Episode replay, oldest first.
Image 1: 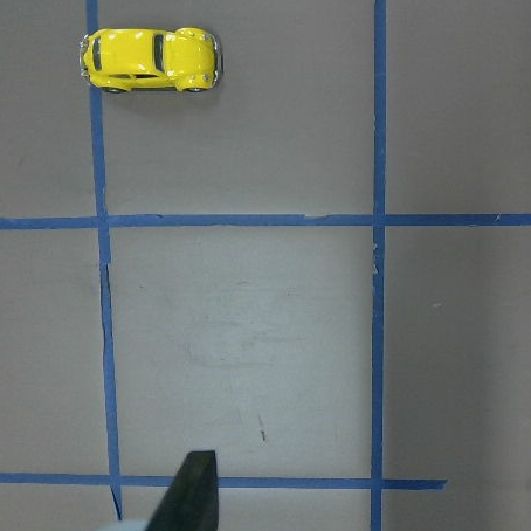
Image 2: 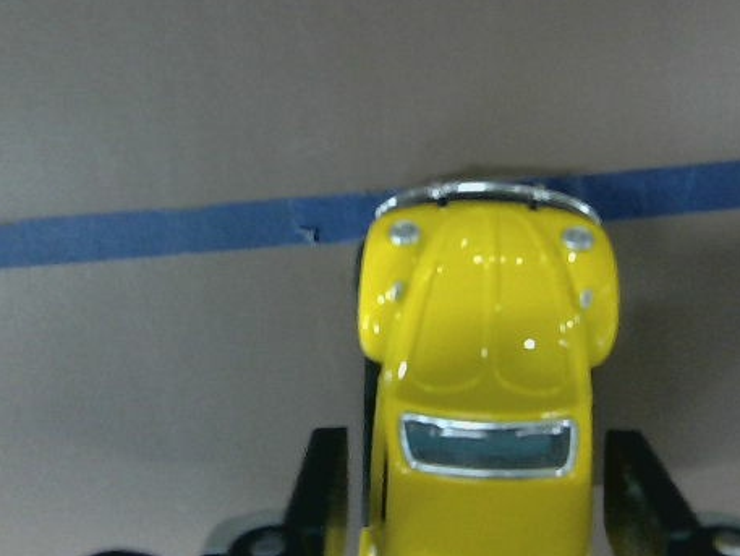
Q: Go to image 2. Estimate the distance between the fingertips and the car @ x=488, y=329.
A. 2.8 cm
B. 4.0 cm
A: B
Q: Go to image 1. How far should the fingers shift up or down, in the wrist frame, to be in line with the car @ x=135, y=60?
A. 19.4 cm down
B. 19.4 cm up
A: B
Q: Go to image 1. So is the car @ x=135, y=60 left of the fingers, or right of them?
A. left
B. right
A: A
